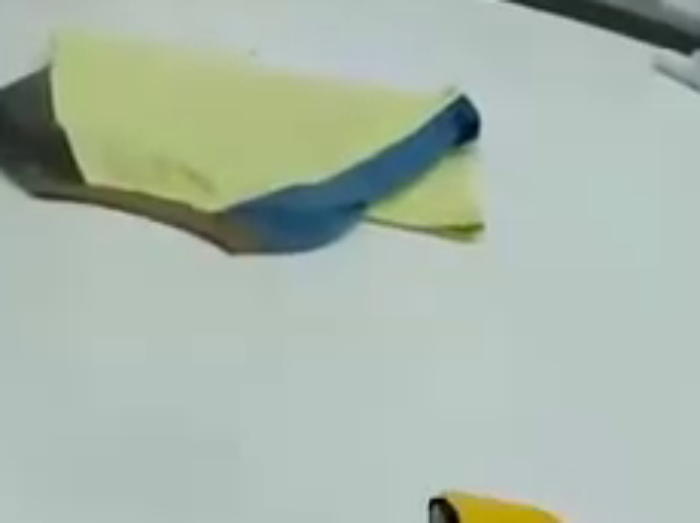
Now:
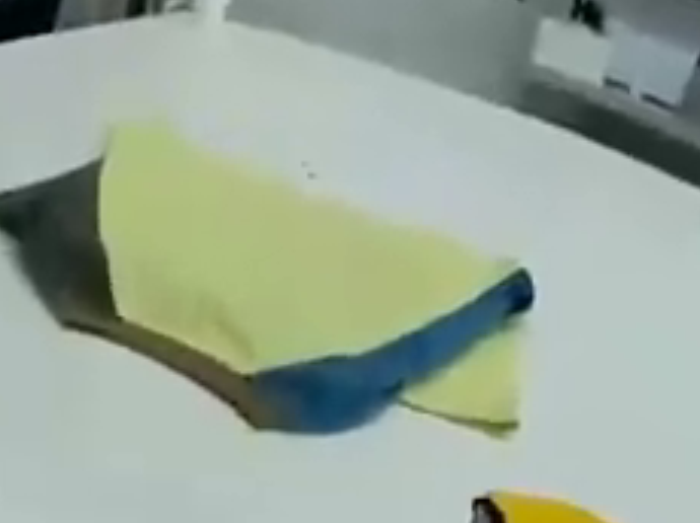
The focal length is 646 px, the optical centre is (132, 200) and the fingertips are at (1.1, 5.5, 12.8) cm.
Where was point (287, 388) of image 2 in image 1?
[254, 217]
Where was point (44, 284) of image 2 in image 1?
[11, 167]
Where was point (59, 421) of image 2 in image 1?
[44, 274]
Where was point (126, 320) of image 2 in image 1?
[93, 184]
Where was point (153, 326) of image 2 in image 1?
[120, 185]
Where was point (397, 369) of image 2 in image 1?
[357, 190]
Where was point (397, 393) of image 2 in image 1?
[360, 211]
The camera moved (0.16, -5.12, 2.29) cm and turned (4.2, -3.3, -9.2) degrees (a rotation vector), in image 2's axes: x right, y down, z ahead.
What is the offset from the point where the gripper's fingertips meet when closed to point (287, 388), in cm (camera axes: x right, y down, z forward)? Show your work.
Same point in image 1: (254, 217)
Lens distortion: too large to triangulate
Depth ~ 32.1 cm
Right of the camera ~ 8.1 cm
Down from the camera ~ 9.9 cm
From the fingertips = (right, down, depth) - fingertips = (8.1, 9.9, 32.1) - (1.1, 5.5, 12.8) = (7.0, 4.4, 19.3) cm
Between the fingers? no
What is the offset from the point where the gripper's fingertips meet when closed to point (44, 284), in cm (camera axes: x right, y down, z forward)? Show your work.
Same point in image 1: (11, 167)
Lens distortion: small
Without the rotation = (11, 167) rotated by (-4.2, 3.3, 9.2) degrees = (52, 199)
Shift in y = 199 - 284 = -85 px
Pixels from centre = 199 - 200 = -1 px
Depth = (focal length * move down - pixels from centre * move ahead) / shift = (646 * (-5.12) - (-1) * 2.29) / (-85) = (-3307.52 - (-2.29)) / (-85) = -3305.23 / (-85) = 38.9 cm
Right of the camera = (x - centre x) * depth / focal length = (44 - 132) * 38.9 / 646 = -5.3 cm
Down from the camera = (y - centre y) * depth / focal length = (284 - 200) * 38.9 / 646 = 5.1 cm
From the fingertips = (right, down, depth) - fingertips = (-5.3, 5.1, 38.9) - (1.1, 5.5, 12.8) = (-6.4, -0.4, 26.1) cm
Between the fingers? no
